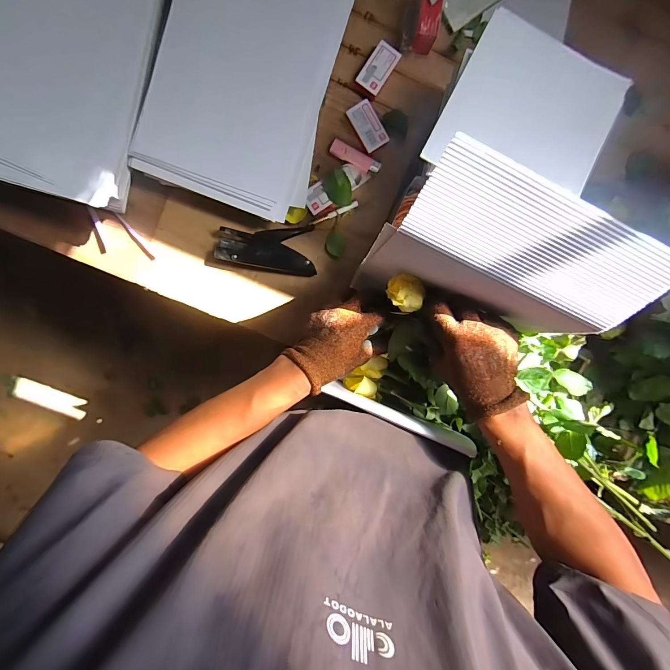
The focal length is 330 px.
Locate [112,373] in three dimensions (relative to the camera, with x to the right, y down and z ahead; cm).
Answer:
(-93.4, 15.9, 140.6)

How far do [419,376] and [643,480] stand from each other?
1.623ft

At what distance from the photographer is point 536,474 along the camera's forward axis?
0.326 meters

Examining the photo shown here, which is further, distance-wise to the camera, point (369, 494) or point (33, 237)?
point (33, 237)

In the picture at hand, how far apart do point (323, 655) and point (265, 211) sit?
0.475m

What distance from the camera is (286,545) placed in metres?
0.226

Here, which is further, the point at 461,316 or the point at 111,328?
the point at 111,328

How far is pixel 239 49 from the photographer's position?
48.4 centimetres

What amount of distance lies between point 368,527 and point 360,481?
48 mm

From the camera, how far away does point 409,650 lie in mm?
187

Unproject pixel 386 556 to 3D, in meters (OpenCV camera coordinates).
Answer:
(0.038, 0.162, 0.245)

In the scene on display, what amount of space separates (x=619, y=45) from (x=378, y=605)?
83.3 centimetres

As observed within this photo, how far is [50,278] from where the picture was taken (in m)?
1.389

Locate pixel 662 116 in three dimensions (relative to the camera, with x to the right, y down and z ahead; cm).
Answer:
(51.5, -34.5, 52.6)

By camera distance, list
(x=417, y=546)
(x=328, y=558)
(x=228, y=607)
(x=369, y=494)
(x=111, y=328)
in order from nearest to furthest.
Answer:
(x=228, y=607), (x=328, y=558), (x=417, y=546), (x=369, y=494), (x=111, y=328)

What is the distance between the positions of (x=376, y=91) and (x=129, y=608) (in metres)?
0.629

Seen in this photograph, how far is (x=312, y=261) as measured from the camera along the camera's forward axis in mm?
531

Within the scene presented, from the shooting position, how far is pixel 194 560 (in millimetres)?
202

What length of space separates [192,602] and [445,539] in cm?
18.3

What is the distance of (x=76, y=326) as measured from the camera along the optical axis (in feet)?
4.638

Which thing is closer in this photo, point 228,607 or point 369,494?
point 228,607

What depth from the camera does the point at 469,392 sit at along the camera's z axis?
34.3 cm

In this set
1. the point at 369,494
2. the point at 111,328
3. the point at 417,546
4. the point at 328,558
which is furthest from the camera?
the point at 111,328
